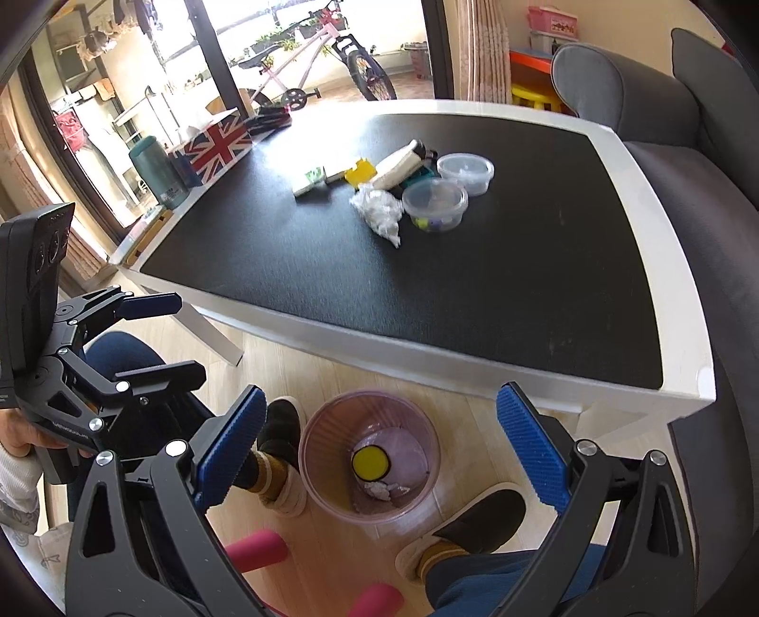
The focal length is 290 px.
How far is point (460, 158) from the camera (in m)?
0.28
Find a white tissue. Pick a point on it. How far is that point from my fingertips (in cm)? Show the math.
Where the fingertips would meet: pixel (381, 388), depth ≈ 12.9 cm
White tissue: pixel (380, 209), depth ≈ 25.4 cm
Ahead = object depth - fingertip depth = 25.4 - 12.9 = 12.5 cm
Right of the fingertips ≈ 0.0 cm
Down from the fingertips ≈ -12.6 cm
Distance = √(ahead² + right² + down²) = √(12.5² + 0.0² + (-12.6)²) = 17.7 cm
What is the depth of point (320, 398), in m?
0.66
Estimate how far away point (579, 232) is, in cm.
22.8
